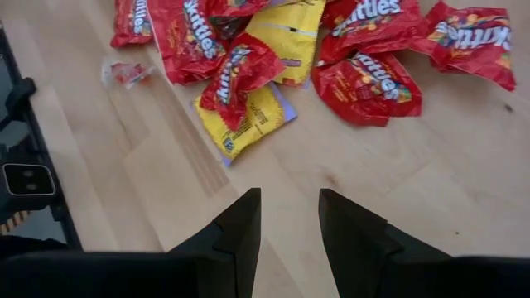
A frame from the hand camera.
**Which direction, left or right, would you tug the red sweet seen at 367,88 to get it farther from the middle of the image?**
Right

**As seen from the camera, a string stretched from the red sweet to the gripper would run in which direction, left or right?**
Left

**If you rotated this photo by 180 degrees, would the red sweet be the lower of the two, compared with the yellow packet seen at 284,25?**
No

